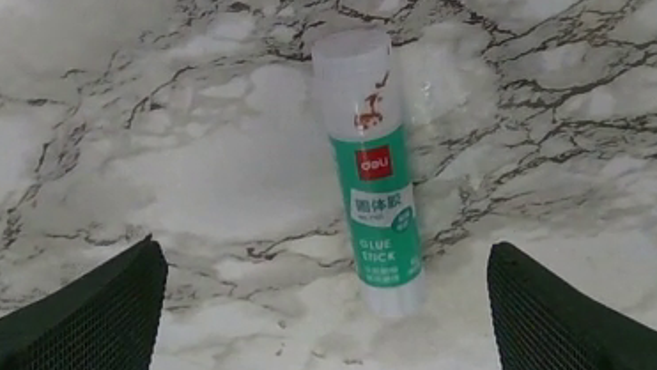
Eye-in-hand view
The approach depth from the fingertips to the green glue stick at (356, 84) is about 0.039 metres.
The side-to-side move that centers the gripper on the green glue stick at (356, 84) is 0.007 metres to the right.
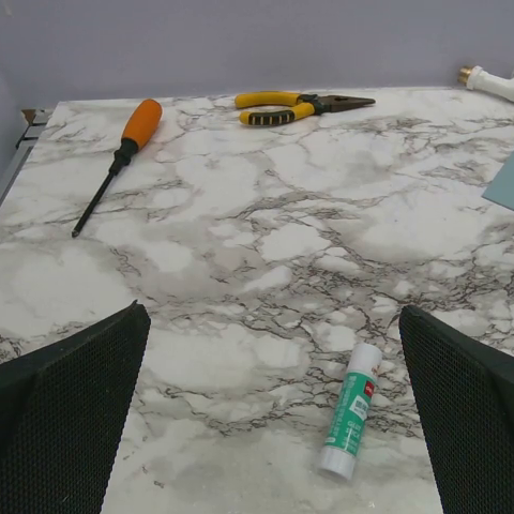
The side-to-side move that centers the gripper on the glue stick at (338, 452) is 0.033 metres to the right.
